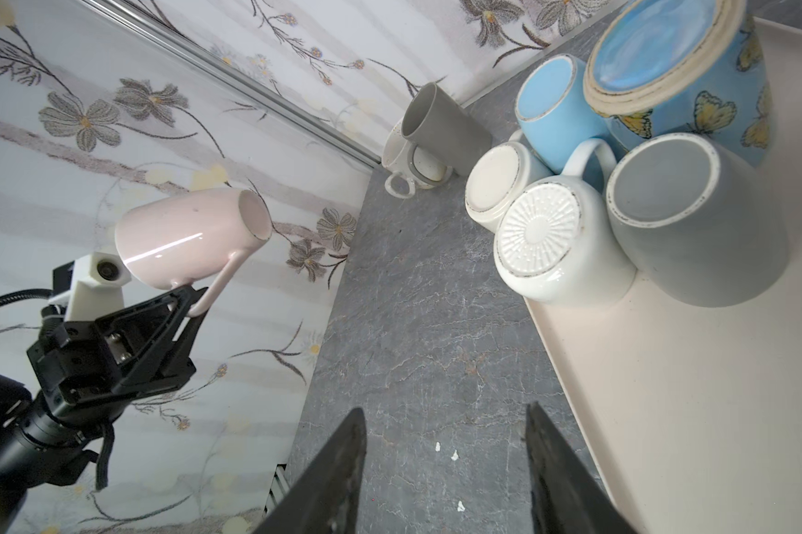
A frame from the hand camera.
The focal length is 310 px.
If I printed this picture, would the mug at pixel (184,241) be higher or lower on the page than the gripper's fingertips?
Higher
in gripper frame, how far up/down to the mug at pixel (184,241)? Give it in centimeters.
down 2.8
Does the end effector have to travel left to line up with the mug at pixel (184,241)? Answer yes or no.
Yes
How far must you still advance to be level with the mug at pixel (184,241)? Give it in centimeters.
18.5
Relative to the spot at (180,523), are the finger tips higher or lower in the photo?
Higher
